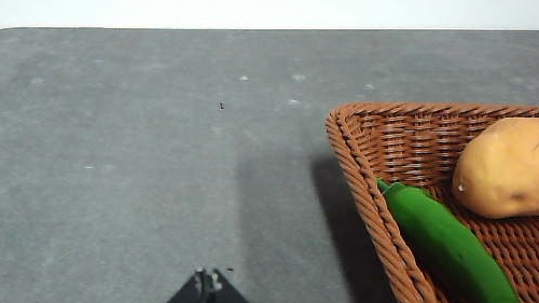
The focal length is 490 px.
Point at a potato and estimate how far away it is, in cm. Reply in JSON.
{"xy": [497, 183], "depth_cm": 29.9}
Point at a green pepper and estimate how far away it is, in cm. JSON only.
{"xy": [473, 280], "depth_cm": 24.8}
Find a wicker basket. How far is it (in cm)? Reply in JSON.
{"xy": [406, 142], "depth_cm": 36.4}
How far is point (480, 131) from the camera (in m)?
0.359
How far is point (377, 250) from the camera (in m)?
0.237
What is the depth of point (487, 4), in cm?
73.0
